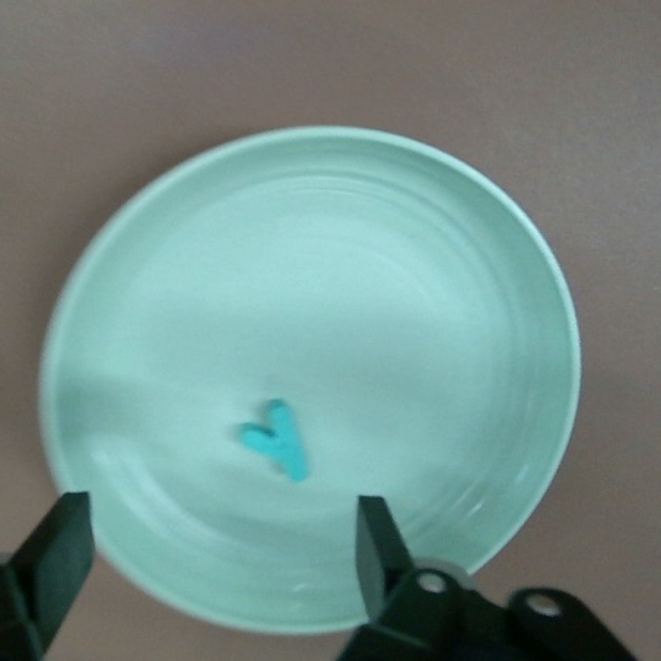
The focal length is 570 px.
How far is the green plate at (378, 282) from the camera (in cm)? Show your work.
Real span ~ 19.7 cm
Edge pixels: (62, 490), (557, 263)
Span in pixels = sqrt((557 - 62)**2 + (490 - 263)**2) = 545 px
Depth = focal length * real span / span in pixels = 570 * 19.7 / 545 = 20.6 cm
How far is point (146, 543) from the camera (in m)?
0.226
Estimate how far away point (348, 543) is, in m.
0.245
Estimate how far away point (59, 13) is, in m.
0.192
